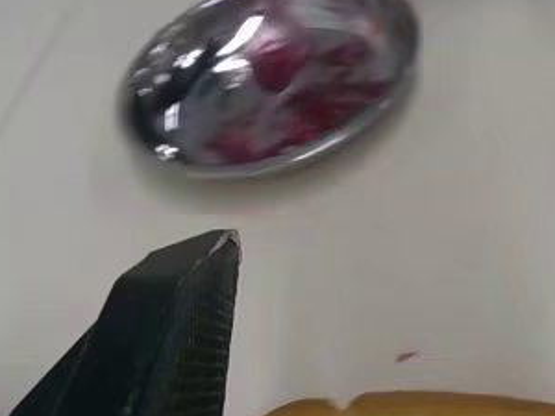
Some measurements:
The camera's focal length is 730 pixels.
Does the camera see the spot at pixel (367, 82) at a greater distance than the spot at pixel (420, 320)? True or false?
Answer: True.
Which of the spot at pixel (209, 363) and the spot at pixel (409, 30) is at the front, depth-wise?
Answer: The spot at pixel (209, 363) is the nearer one.
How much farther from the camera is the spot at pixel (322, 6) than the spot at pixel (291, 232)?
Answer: by 0.06 metres
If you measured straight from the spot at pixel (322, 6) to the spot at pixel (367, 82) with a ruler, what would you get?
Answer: ~0.05 metres
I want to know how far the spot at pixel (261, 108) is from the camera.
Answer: It's roughly 0.33 metres from the lens.
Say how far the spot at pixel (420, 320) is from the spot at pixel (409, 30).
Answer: roughly 0.13 metres
